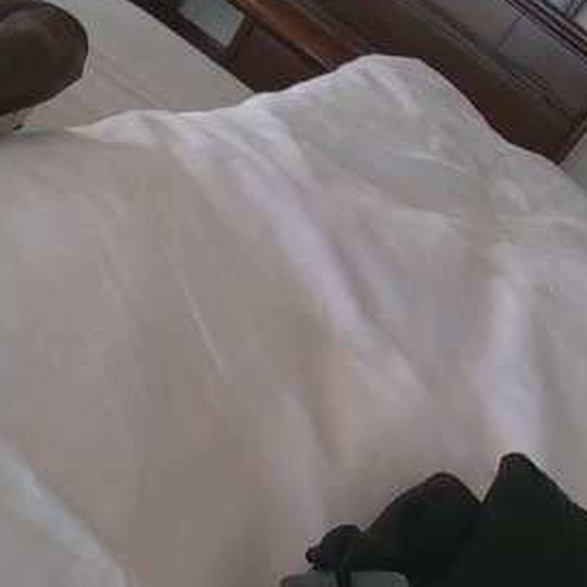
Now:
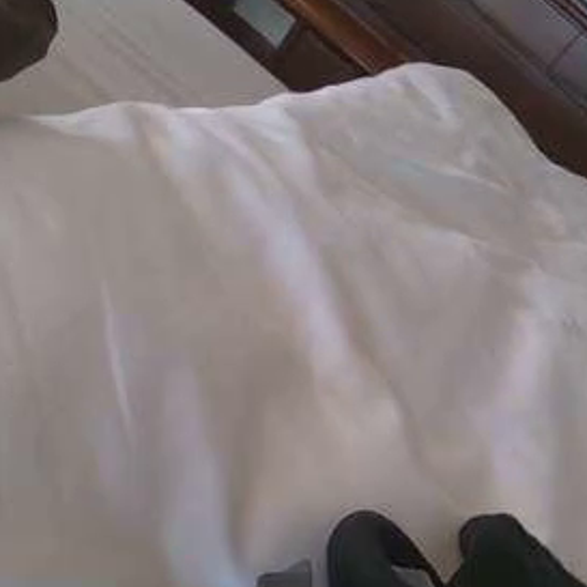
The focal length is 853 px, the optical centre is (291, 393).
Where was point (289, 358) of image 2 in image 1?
[313, 324]
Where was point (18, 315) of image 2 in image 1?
[115, 292]
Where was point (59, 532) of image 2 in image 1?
[176, 457]
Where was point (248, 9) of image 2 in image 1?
[195, 10]
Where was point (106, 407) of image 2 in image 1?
[190, 363]
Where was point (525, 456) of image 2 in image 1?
[517, 402]
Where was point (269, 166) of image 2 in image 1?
[269, 161]
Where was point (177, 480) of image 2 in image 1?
[251, 420]
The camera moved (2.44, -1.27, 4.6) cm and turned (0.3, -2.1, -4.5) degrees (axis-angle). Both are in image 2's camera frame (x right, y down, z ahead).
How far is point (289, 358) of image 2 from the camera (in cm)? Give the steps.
Match in image 1: (313, 324)
Lens distortion: small
Corrected for the turn = (313, 324) rotated by (-0.3, 2.1, 4.5) degrees = (349, 332)
Disparity in x = 349 - 289 = 60 px
Pixels from centre = 349 - 291 = 58 px
Depth = (focal length × move right - pixels from centre × move ahead) / disparity = (853 × 2.44 - 58 × 4.6) / 60 = (2081.32 - 266.8) / 60 = 1814.52 / 60 = 30.2 cm
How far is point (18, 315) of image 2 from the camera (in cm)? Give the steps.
Match in image 1: (115, 292)
Lens distortion: small
Corrected for the turn = (115, 292) rotated by (-0.3, 2.1, 4.5) degrees = (156, 285)
Disparity in x = 156 - 18 = 138 px
Pixels from centre = 156 - 291 = -135 px
Depth = (focal length × move right - pixels from centre × move ahead) / disparity = (853 × 2.44 - (-135) × 4.6) / 138 = (2081.32 - (-621)) / 138 = 2702.32 / 138 = 19.6 cm
